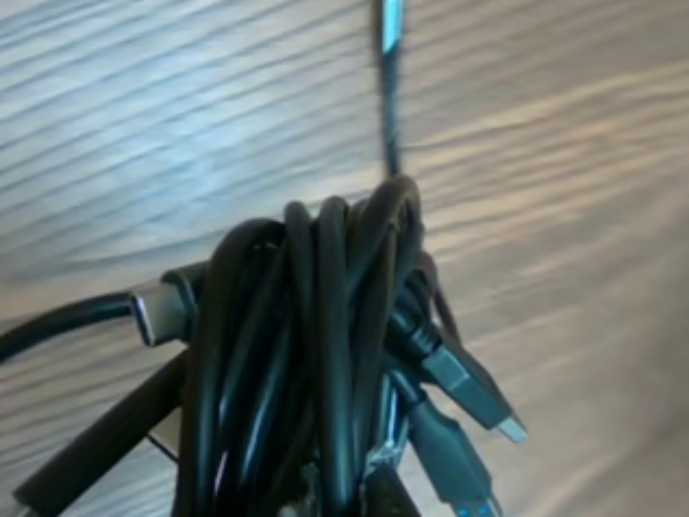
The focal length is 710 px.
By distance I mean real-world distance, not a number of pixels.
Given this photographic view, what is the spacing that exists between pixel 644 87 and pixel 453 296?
0.139 m

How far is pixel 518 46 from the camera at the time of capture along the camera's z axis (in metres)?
0.305

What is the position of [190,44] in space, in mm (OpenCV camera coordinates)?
(-57, -79, 259)

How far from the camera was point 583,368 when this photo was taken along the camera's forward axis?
320mm

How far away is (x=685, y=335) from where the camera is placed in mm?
339

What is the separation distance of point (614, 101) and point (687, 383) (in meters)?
0.141

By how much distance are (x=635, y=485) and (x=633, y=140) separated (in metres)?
0.163

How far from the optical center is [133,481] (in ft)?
0.844

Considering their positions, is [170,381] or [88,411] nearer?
[170,381]

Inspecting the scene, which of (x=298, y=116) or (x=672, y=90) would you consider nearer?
(x=298, y=116)

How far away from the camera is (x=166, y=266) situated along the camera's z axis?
25.9 cm

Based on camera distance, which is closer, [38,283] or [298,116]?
[38,283]

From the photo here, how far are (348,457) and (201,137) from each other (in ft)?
0.645

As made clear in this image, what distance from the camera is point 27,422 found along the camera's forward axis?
245 mm

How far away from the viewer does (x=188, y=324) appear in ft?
0.366

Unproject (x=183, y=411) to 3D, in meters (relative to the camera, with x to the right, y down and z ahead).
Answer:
(-0.021, 0.020, 0.093)

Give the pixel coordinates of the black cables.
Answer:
(309,344)

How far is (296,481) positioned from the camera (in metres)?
0.084
